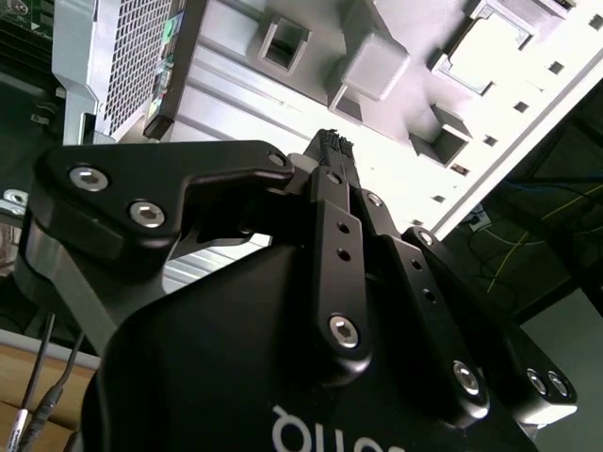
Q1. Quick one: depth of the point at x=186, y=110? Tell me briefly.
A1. Roughly 36.3 cm from the viewpoint.

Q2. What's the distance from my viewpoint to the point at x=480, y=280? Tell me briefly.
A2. Estimated at 161.8 cm.

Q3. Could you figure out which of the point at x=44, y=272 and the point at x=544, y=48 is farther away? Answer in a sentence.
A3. The more distant is the point at x=544, y=48.

